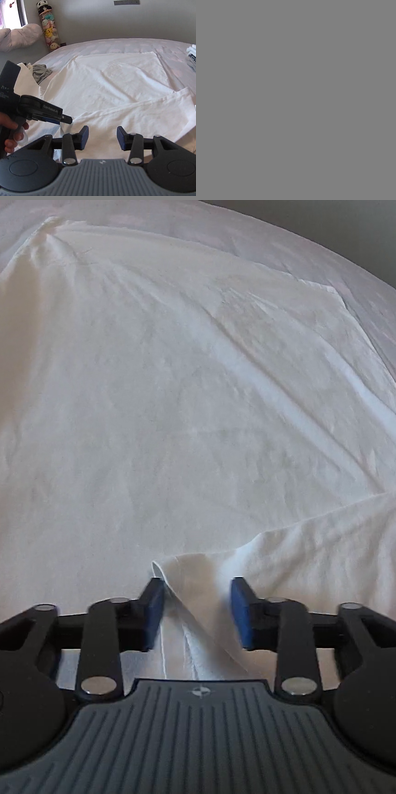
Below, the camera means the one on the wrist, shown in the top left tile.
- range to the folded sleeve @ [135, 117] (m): 0.259
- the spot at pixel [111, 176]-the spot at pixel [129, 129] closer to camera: spot at pixel [111, 176]
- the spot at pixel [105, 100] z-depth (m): 0.327
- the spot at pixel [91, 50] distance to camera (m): 0.799
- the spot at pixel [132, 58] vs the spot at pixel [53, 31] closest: spot at pixel [132, 58]
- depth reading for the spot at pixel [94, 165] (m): 0.052
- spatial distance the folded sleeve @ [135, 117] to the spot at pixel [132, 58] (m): 0.393
